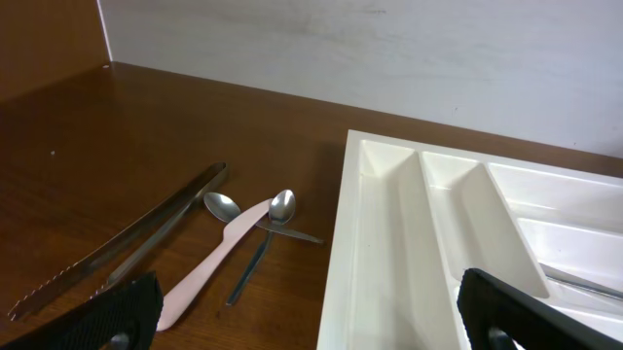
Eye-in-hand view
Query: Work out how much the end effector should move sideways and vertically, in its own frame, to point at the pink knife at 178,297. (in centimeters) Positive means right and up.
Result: [-10.6, -12.5]
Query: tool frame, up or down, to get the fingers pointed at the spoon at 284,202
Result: down
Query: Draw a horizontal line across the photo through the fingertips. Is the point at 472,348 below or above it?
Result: below
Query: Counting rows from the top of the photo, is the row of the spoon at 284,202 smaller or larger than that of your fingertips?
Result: smaller
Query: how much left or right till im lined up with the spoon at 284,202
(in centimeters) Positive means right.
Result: -2.9
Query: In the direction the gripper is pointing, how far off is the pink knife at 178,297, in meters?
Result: 0.111
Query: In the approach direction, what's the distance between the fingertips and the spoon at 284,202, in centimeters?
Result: 21.3
